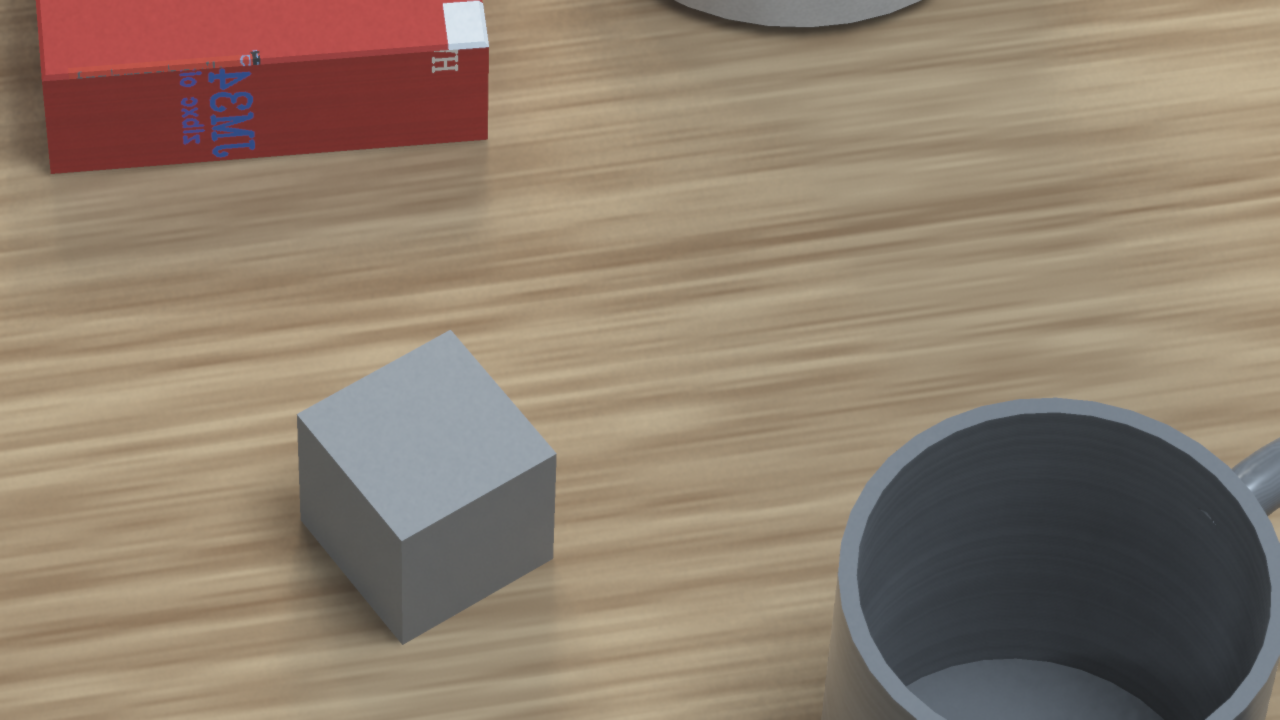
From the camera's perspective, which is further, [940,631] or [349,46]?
[349,46]

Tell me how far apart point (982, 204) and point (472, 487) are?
135 millimetres

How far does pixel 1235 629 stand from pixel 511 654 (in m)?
0.133

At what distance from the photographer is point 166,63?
3.171 feet

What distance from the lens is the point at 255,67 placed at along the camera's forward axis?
0.969 meters

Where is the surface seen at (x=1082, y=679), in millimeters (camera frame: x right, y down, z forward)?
(78, 56, 923)

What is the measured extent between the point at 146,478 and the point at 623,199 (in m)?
0.109

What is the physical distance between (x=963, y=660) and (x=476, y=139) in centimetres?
14.8

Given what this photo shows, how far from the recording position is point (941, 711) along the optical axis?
91.8 centimetres

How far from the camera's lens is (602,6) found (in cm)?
101.6

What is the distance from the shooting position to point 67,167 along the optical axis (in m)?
0.985

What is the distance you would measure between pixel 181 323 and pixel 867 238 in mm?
130

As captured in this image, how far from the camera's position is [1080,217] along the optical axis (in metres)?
0.989

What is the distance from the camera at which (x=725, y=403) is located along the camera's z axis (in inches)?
37.82

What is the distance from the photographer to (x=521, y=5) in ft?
3.332

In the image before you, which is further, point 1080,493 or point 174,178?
point 174,178

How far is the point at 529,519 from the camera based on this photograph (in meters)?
0.923

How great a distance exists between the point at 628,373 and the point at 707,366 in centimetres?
1.5

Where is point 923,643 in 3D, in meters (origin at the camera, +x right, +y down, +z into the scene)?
(0.049, 0.049, 0.912)

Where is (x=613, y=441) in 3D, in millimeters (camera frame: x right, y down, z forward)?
(-5, 15, 955)
